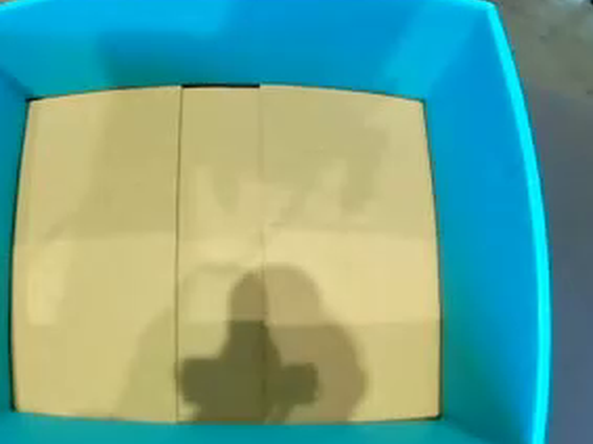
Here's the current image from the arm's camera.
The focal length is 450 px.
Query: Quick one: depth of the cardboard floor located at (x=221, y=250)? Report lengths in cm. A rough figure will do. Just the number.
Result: 34
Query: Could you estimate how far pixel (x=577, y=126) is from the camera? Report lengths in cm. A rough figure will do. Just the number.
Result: 42
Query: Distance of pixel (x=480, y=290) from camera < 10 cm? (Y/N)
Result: N
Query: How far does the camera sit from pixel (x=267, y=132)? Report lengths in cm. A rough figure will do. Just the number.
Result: 36
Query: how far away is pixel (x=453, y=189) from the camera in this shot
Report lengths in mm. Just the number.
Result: 334
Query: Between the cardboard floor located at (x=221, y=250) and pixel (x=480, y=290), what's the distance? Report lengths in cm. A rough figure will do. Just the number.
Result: 19
